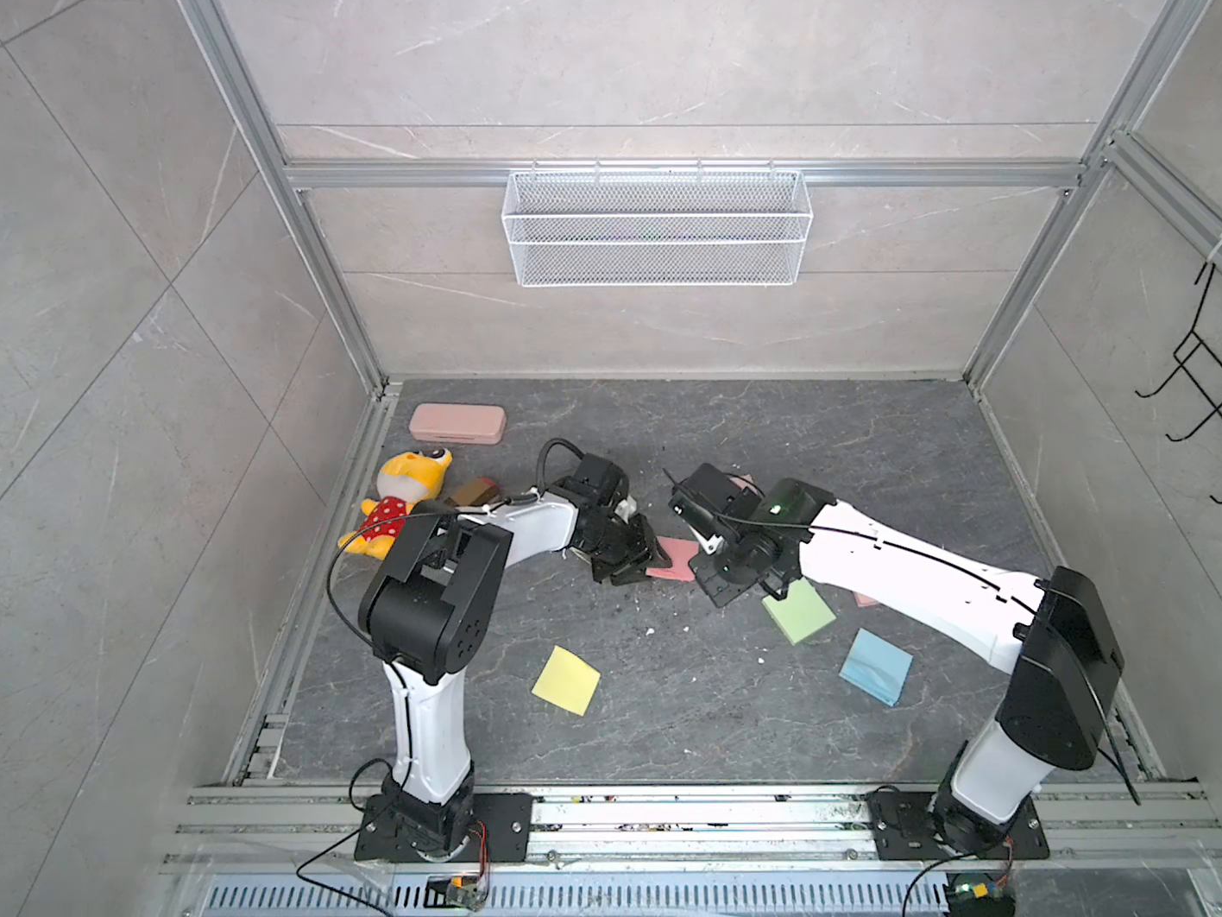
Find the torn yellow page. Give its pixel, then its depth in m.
(566, 680), 0.867 m
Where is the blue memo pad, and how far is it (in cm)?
(881, 668), 86.6 cm
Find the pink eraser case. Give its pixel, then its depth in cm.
(480, 424), 112.6 cm
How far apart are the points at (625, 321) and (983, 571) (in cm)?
80.6
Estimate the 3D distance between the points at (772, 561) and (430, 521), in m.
0.306
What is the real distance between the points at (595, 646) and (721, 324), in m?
0.624
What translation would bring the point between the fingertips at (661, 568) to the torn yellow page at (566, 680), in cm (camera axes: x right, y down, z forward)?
-13.3, 13.5, -8.9
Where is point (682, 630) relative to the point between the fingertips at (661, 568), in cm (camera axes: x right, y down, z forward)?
2.9, 7.9, -4.8
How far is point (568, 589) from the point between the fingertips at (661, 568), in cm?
14.5
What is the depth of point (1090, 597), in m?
0.463
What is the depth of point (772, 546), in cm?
57.0
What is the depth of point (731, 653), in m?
0.891
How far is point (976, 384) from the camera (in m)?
1.273
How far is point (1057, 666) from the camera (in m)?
0.424
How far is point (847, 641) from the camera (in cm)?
90.0
